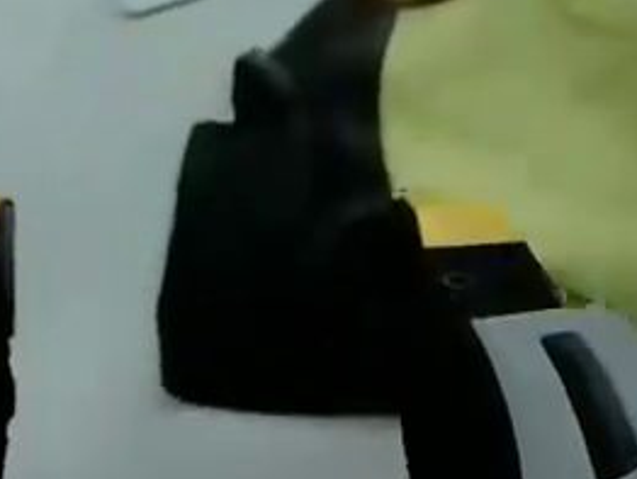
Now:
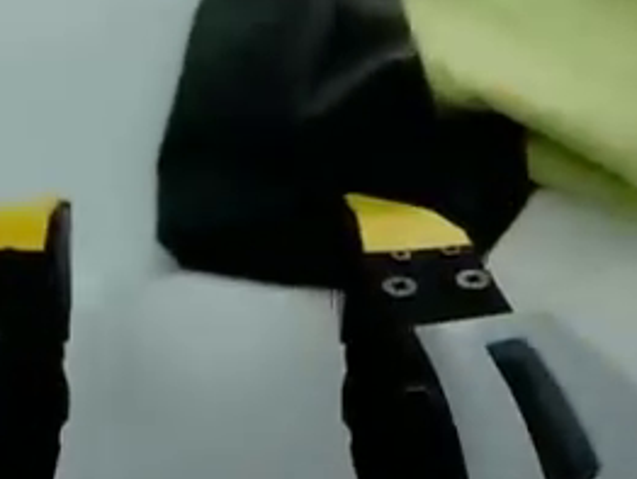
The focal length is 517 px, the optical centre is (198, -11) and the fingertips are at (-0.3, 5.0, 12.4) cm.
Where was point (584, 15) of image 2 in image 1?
[564, 124]
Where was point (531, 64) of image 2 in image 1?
[514, 186]
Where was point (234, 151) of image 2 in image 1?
[229, 299]
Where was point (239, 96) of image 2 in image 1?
[230, 246]
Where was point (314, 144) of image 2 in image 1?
[304, 291]
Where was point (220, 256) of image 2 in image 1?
[219, 389]
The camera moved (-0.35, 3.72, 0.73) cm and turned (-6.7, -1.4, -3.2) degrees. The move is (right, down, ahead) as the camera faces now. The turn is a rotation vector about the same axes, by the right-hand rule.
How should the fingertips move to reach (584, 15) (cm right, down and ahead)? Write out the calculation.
Same point in image 1: (564, 124)
Lens distortion: too large to triangulate
Depth by eye ≈ 18.1 cm
Right of the camera ≈ 17.1 cm
Down from the camera ≈ 1.2 cm
From the fingertips = (right, down, depth) - fingertips = (17.1, 1.2, 18.1) - (-0.3, 5.0, 12.4) = (17.4, -3.8, 5.7) cm
Is that point where the fingertips would close? no
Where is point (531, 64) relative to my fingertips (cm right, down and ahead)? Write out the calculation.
Same point in image 1: (514, 186)
Lens distortion: too large to triangulate
Depth by eye ≈ 16.4 cm
Right of the camera ≈ 12.6 cm
Down from the camera ≈ 2.8 cm
From the fingertips = (right, down, depth) - fingertips = (12.6, 2.8, 16.4) - (-0.3, 5.0, 12.4) = (12.9, -2.2, 4.0) cm
Is that point where the fingertips would close? no
